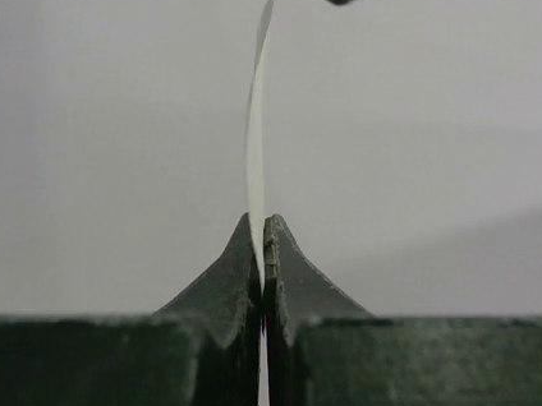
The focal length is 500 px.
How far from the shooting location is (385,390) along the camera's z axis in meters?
0.032

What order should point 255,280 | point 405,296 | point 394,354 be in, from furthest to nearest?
point 405,296 → point 255,280 → point 394,354

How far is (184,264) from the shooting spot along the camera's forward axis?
0.684 metres

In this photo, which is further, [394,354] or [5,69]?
[5,69]

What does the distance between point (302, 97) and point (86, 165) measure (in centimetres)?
29.7

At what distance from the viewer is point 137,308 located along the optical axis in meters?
0.691

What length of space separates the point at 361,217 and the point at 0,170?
480 mm

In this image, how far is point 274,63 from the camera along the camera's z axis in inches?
25.26

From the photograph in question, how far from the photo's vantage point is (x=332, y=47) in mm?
642

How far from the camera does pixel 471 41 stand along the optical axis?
2.144 feet

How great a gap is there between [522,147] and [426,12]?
0.753 feet

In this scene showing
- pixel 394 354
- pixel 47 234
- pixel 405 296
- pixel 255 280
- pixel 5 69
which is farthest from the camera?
pixel 405 296

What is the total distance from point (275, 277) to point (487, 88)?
0.663m

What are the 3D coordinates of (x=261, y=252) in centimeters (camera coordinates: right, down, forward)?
(-0.2, 1.1, 11.4)

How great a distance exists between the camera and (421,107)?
666 mm

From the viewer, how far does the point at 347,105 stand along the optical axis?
2.158 feet

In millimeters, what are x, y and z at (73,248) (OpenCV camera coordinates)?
(-263, 60, 670)

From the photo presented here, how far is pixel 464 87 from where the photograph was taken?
665mm

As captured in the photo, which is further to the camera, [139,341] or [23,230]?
[23,230]

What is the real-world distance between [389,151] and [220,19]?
0.283m

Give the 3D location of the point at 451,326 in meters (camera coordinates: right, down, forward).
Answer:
(0.012, 0.008, 0.034)

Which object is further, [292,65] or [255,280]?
[292,65]

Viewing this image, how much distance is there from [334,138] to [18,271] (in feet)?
1.498
